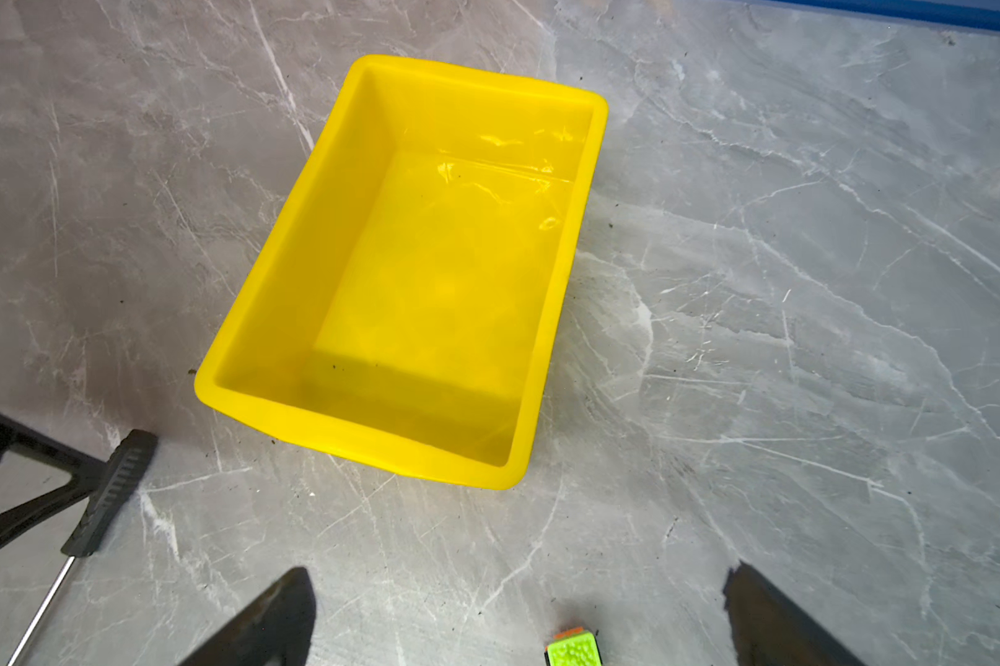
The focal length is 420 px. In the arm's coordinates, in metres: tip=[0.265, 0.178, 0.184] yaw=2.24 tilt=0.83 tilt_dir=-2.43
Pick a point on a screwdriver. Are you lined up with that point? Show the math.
Screwdriver: at (122, 473)
Spot straight below the gripper: (537, 551)
Offset right in the picture ≈ -0.265 m
Offset up in the picture ≈ 0.040 m
Picture right, in the arm's axes = (cos(yaw), sin(yaw)) = (cos(2.24), sin(2.24)) = (-0.620, 0.784)
Picture up, in the arm's axes = (-sin(yaw), cos(yaw)) = (-0.784, -0.620)
Move = offset right · picture right + offset up · picture up = -0.265 · (-0.620, 0.784) + 0.040 · (-0.784, -0.620) = (0.133, -0.233) m
Target = tip + move = (0.265, 0.178) + (0.133, -0.233) = (0.398, -0.055) m
Length of the move = √(0.133² + (-0.233)²) = 0.268 m
Lined up (within 0.02 m)? 0.268 ≥ 0.02, so no
